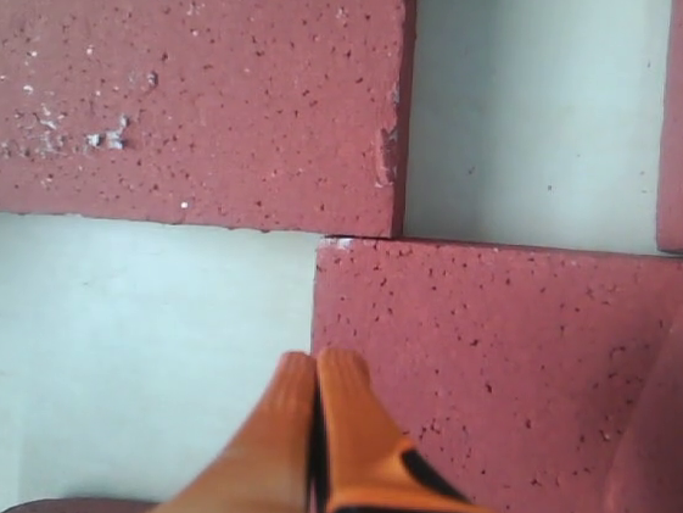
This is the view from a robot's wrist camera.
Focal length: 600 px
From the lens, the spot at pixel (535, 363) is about 18.4 centimeters away.
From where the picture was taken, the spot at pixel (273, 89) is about 19.4 centimeters away.
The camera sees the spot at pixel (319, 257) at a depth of 19.4 centimeters.
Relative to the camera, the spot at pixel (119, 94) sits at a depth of 20.4 centimeters.
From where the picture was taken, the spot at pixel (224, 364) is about 24.7 centimeters away.
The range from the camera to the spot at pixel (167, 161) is 20.2 centimeters.
